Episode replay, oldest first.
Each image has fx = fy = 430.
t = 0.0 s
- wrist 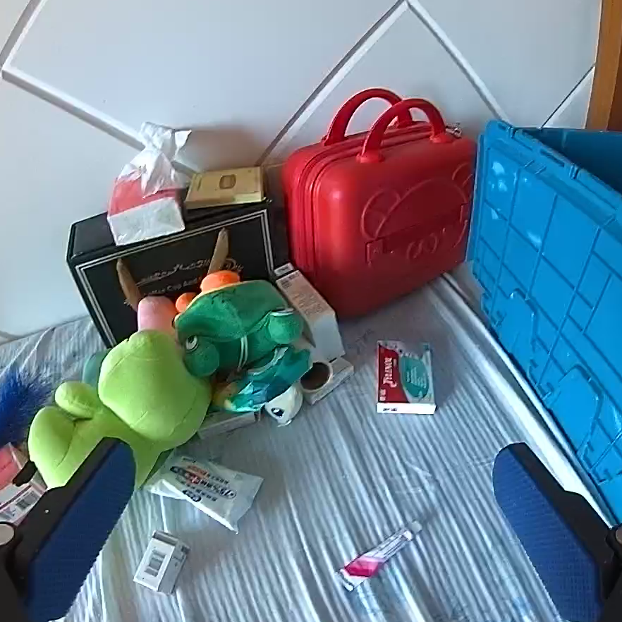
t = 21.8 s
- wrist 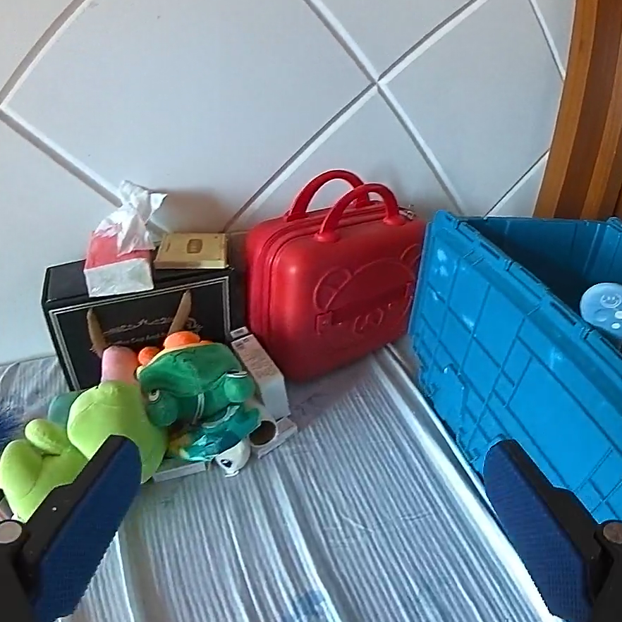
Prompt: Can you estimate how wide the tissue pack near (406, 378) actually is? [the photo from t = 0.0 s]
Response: about 7.1 cm

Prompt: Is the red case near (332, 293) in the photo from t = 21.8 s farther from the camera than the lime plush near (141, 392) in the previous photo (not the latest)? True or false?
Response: true

